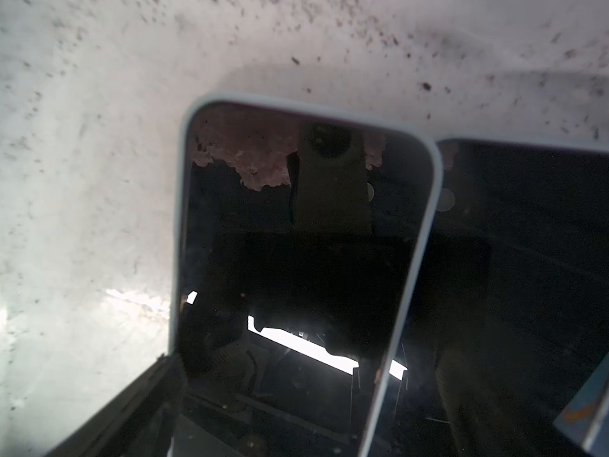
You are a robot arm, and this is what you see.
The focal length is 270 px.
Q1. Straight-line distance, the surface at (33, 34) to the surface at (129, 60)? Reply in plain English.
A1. The distance separating the surface at (33, 34) and the surface at (129, 60) is roughly 27 millimeters.

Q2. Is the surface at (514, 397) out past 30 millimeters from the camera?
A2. yes

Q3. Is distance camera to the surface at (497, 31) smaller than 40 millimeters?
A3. no

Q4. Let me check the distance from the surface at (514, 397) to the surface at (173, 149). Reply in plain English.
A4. As the crow flies, the surface at (514, 397) to the surface at (173, 149) is 114 millimeters.

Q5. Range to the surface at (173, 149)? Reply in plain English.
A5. The camera sees the surface at (173, 149) at a depth of 87 millimeters.

